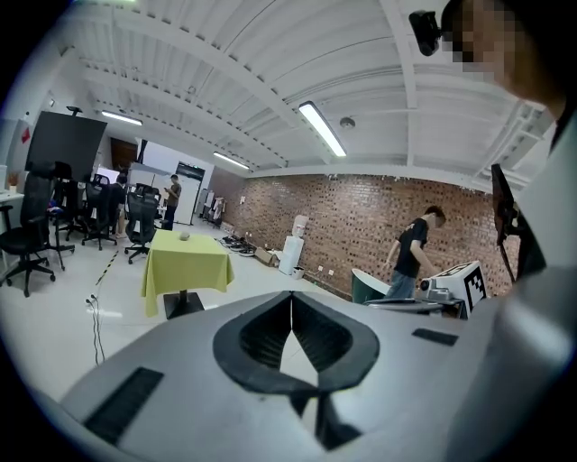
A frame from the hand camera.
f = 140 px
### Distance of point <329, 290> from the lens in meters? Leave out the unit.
2.52

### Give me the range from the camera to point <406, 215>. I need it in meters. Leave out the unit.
1.87

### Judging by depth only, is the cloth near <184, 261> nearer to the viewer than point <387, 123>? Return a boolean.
true

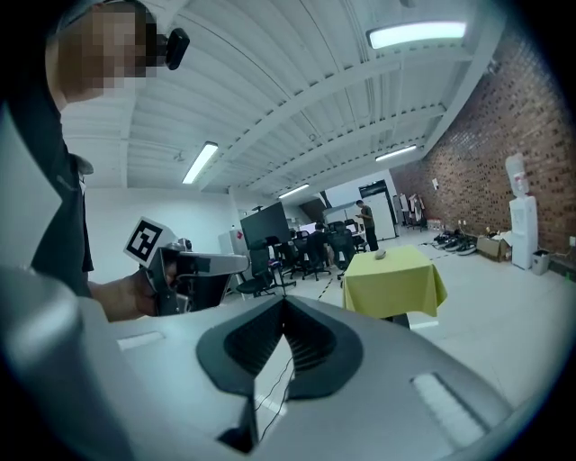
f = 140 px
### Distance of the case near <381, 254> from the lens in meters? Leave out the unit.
0.98

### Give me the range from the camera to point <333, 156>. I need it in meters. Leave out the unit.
3.40

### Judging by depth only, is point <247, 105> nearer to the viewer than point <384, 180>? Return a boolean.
true

